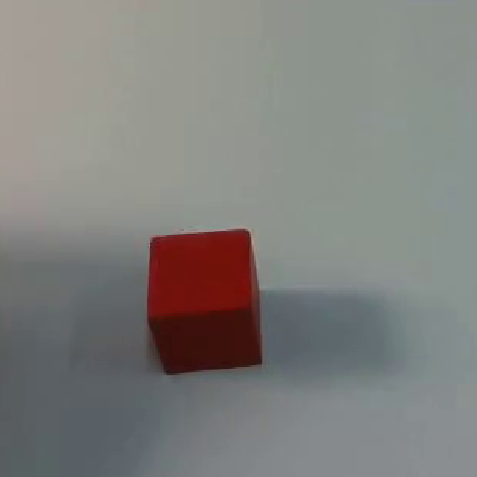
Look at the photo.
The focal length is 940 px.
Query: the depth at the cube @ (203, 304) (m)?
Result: 0.43 metres
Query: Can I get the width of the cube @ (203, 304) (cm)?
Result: 5 centimetres
